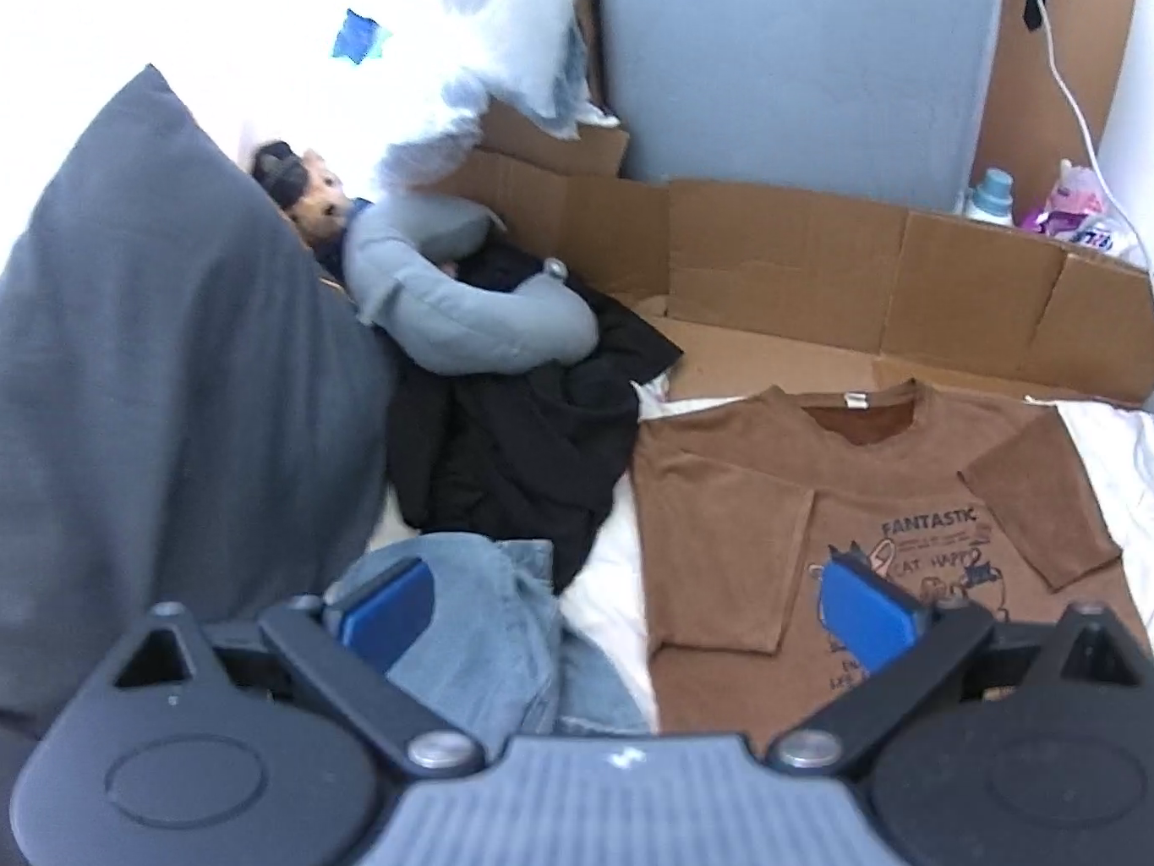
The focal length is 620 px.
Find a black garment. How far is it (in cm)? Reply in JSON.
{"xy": [498, 456], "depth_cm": 60.4}
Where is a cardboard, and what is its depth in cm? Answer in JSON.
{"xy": [803, 292], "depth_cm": 79.1}
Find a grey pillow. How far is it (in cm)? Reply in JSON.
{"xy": [169, 395], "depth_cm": 36.8}
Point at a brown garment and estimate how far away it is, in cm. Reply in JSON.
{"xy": [752, 490], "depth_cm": 64.1}
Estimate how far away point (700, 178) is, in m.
0.72
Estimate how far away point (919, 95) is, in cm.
59.1
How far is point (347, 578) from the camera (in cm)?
49.3
